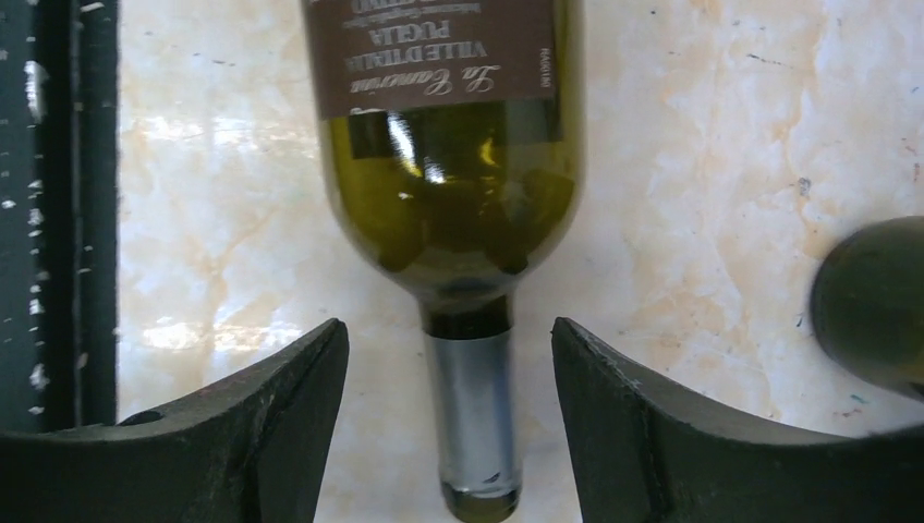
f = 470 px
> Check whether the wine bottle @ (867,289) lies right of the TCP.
yes
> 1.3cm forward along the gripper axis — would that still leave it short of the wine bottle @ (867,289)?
yes
